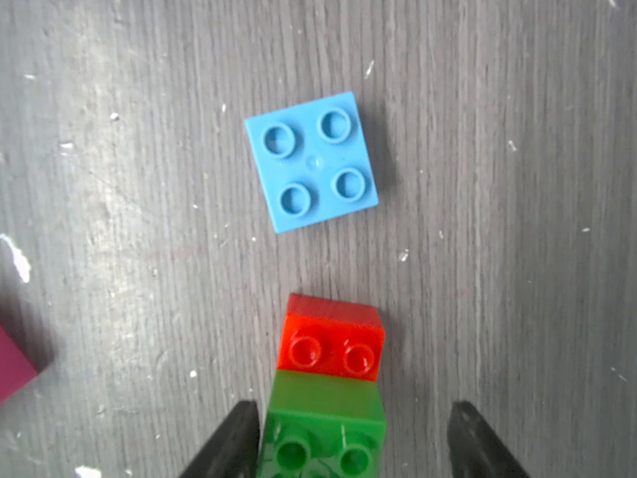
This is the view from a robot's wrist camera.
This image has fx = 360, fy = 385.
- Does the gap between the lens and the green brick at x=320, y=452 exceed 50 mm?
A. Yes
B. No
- A
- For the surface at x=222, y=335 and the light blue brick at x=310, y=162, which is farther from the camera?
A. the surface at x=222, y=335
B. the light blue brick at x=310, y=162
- A
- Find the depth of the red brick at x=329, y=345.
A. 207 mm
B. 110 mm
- B
